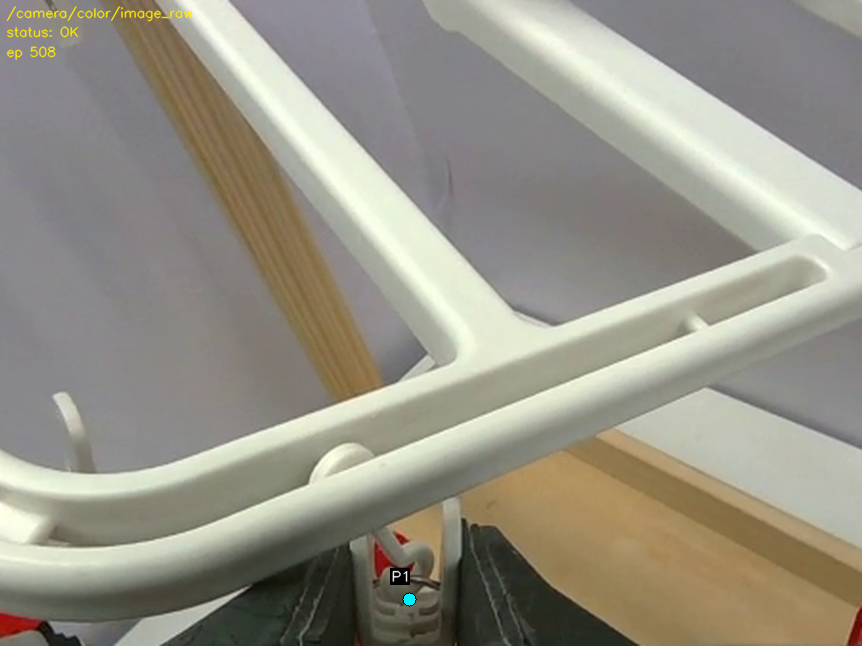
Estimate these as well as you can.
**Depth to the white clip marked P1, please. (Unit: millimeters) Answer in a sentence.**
It's about 116 mm away.

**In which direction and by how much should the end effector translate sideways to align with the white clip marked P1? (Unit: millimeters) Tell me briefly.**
Should be 3 mm to the right.

